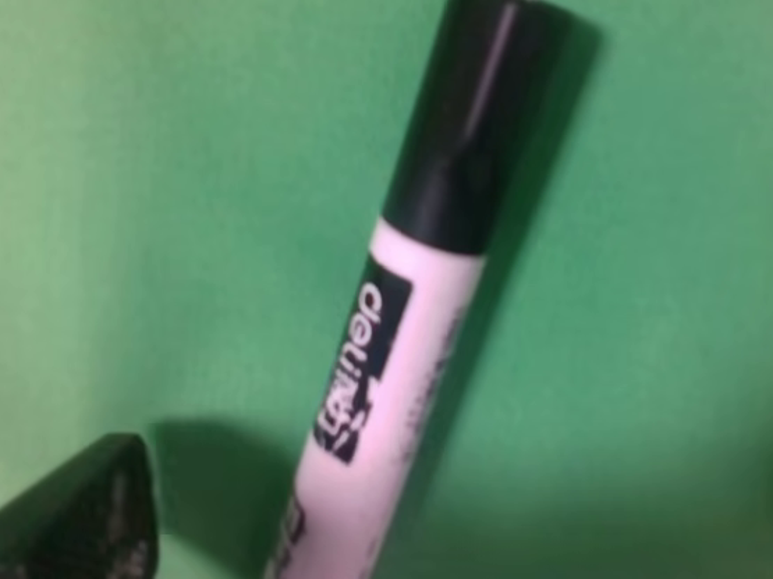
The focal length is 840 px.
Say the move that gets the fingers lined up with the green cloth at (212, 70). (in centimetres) 3.4 to the left, then 5.4 up
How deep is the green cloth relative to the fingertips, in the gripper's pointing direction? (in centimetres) 1.0
